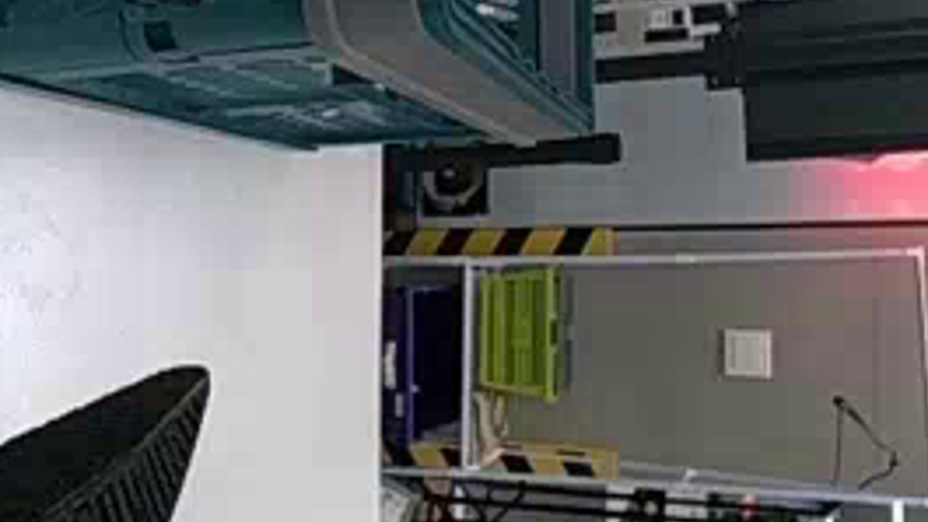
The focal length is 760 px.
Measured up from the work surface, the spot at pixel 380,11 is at 22.2cm.
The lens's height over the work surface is 35.3cm.
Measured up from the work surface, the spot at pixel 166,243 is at 0.0cm.
